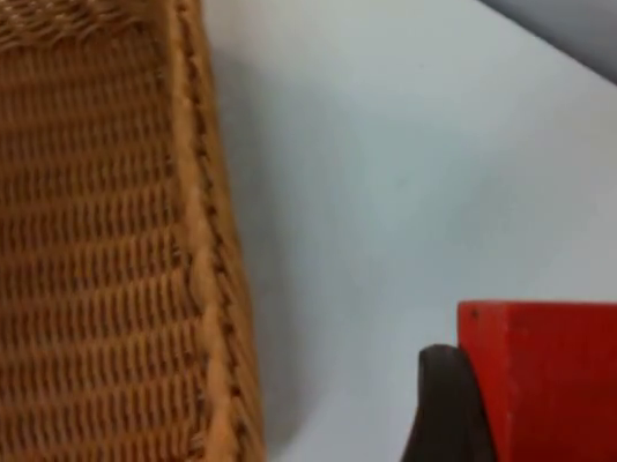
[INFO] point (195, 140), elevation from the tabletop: 6 cm
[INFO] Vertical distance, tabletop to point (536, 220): 0 cm
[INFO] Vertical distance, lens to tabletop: 34 cm
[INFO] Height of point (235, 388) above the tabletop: 6 cm
